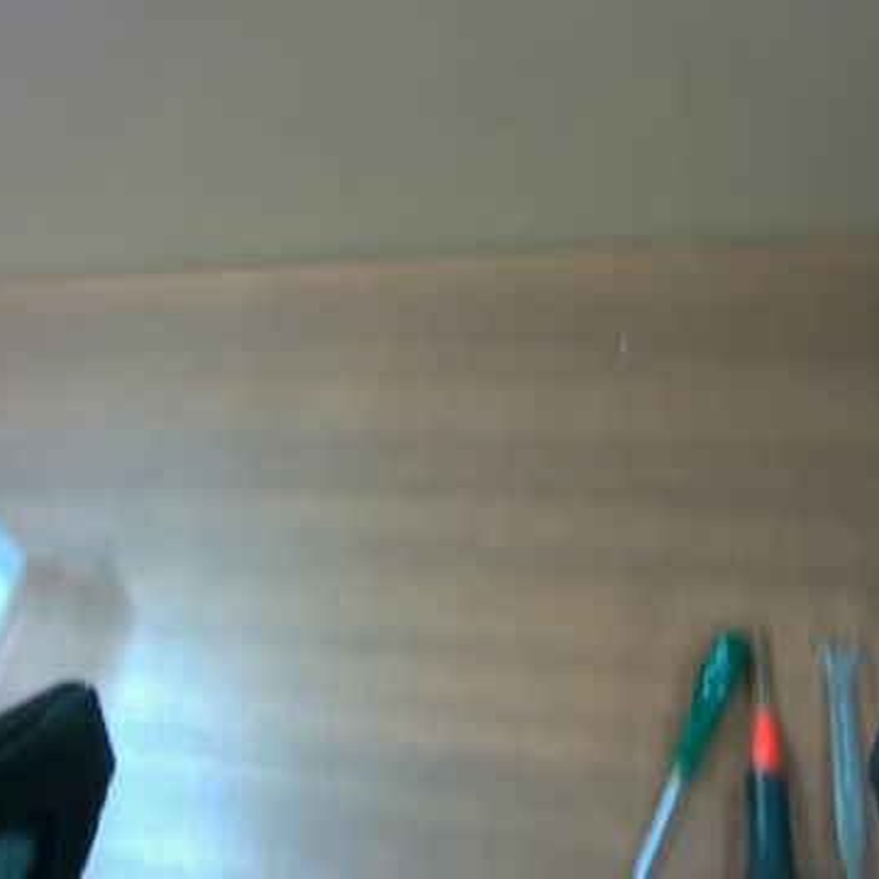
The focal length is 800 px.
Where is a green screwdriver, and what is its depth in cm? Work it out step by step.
Location: (726, 662)
Edges: (647, 831), (741, 633)
Size in the image = √((741 − 647)² + (831 − 633)²) = 219 px
Actual size ≈ 10.0 cm
Depth = focal length × actual size ÷ size in the image = 800 × 10.0 ÷ 219 = 36.5 cm
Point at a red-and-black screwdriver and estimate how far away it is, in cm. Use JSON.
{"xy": [770, 826], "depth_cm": 32.3}
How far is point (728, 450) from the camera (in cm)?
46.4
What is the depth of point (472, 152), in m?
0.560
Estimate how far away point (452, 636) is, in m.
0.418
